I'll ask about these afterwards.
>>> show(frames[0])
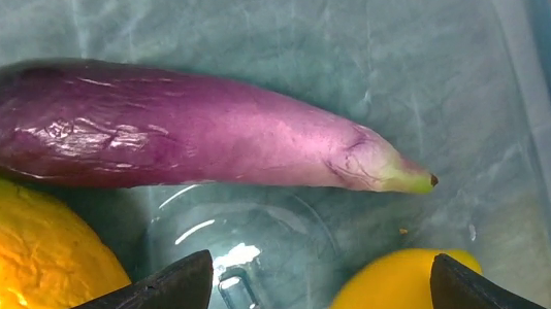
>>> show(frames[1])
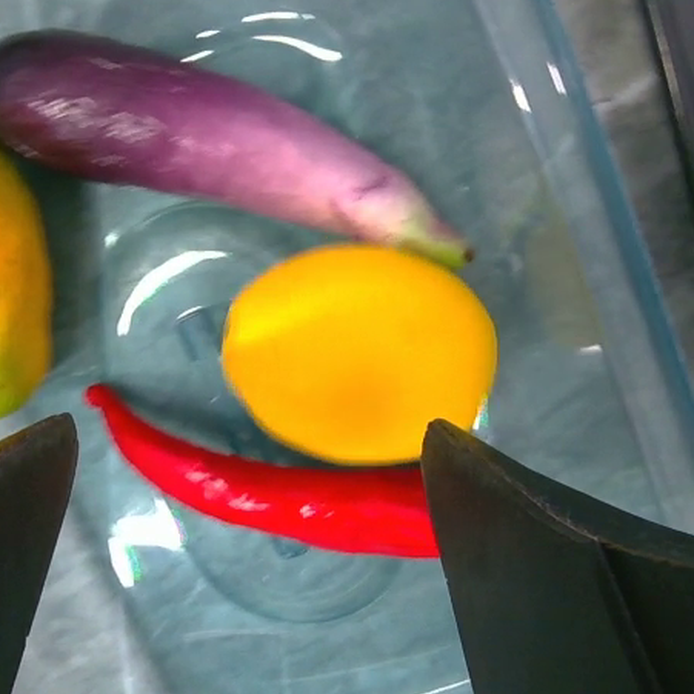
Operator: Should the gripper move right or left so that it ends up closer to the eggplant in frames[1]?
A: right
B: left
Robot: B
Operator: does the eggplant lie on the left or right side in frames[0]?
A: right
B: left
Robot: B
